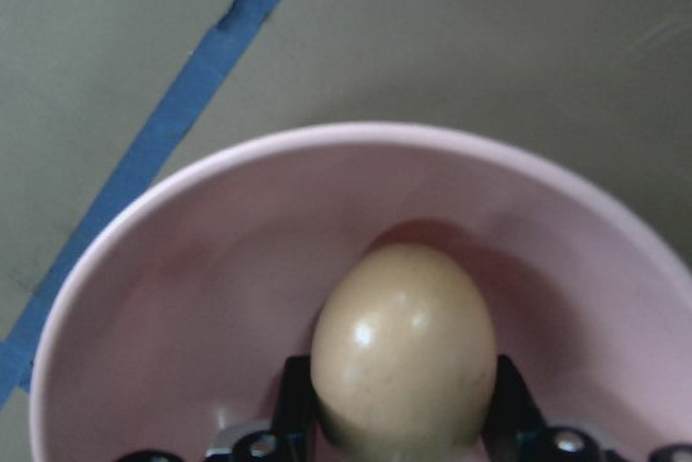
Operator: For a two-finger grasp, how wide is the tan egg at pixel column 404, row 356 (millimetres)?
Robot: 43
